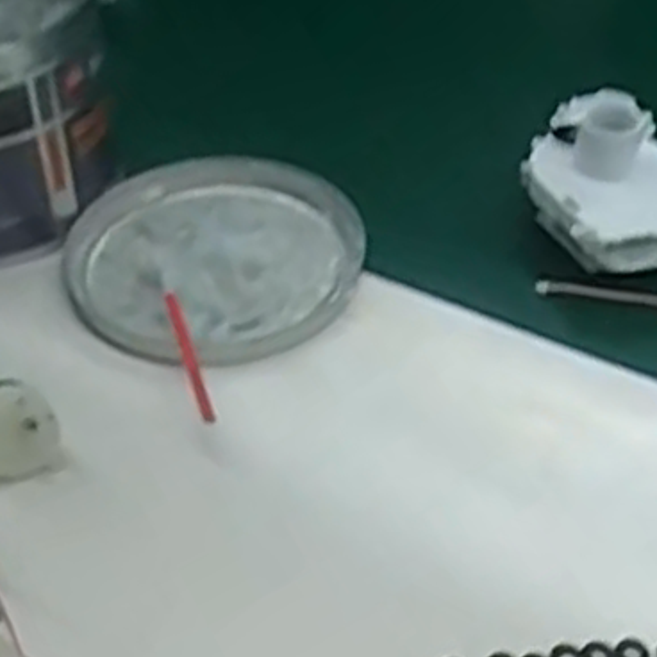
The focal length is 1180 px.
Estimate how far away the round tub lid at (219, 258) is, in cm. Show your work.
Opposite edges: (62, 261), (365, 261)
Real span ≈ 13.6 cm
Apparent span = 365 - 62 = 303 px
Distance from the camera = focal length × real span / apparent span = 1180 × 13.6 / 303 = 53.0 cm
